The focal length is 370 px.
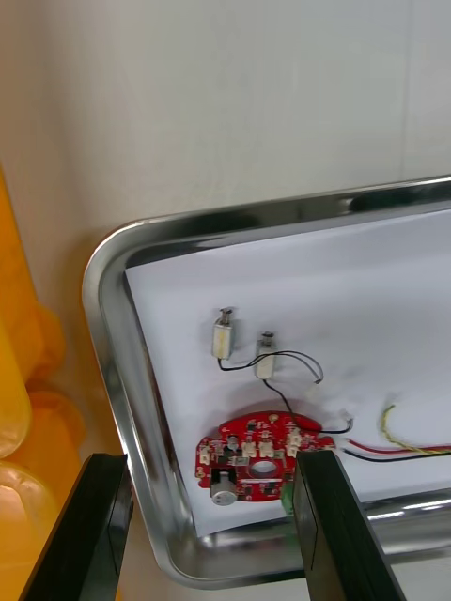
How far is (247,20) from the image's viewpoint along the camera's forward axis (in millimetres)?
170

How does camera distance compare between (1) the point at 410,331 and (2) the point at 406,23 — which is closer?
(2) the point at 406,23

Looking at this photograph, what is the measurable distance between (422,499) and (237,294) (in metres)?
0.218

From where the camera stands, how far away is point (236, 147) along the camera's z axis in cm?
18.9

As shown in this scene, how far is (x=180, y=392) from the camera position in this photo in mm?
231

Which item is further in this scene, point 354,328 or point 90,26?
point 354,328

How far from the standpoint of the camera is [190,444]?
0.245 meters

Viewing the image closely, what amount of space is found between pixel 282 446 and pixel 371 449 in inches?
2.75

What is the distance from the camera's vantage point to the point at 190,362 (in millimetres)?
224

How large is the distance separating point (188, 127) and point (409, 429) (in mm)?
240

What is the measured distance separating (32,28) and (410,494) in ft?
1.223

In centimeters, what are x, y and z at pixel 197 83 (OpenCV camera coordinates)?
(-0.9, -10.1, 17.8)

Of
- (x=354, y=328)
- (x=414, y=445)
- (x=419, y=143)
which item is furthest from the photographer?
(x=414, y=445)

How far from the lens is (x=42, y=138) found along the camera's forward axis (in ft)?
0.598

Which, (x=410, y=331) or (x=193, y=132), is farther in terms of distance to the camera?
(x=410, y=331)

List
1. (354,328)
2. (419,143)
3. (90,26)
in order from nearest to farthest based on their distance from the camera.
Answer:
(90,26) → (419,143) → (354,328)

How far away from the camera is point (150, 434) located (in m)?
0.222

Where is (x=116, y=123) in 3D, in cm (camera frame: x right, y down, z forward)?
(-4.9, -8.3, 18.2)

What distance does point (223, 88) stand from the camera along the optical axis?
0.179 meters

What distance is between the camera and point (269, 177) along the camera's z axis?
194 millimetres

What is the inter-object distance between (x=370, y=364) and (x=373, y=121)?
14.2cm

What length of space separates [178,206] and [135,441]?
0.440 feet

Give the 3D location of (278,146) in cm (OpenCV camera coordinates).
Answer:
(3.2, -7.5, 18.9)
